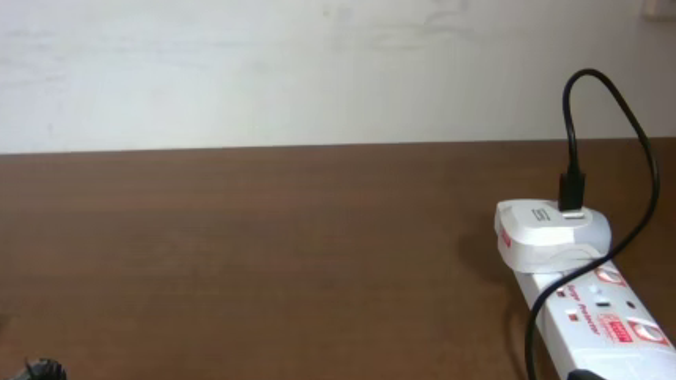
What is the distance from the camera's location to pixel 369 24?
56.5 centimetres

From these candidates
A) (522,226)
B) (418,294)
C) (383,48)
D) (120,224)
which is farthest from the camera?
(383,48)

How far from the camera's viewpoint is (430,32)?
0.57 metres

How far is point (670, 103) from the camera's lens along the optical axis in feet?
2.00

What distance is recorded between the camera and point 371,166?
1.894 feet

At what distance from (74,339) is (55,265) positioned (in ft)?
0.34

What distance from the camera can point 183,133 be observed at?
0.62m

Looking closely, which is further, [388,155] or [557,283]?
[388,155]

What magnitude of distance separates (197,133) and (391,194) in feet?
0.85

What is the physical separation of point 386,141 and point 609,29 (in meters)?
0.27

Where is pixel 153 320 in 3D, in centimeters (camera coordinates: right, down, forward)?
(-13.2, 9.4, 35.8)

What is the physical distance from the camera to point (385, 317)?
35.8cm

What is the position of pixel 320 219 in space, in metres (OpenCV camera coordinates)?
(-0.017, 0.028, 0.475)

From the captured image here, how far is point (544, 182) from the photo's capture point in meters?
0.53

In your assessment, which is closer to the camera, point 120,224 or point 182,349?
point 182,349

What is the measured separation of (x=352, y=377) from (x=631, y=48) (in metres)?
0.50

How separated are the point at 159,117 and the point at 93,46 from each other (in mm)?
106

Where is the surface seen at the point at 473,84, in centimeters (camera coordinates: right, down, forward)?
(15.5, -12.1, 59.7)

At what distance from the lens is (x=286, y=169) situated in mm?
574

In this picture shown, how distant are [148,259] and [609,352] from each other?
13.49 inches

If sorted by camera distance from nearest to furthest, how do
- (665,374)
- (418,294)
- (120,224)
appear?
(665,374) → (418,294) → (120,224)

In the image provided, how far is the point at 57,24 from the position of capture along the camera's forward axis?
1.838ft

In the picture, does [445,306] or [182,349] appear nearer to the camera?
[182,349]
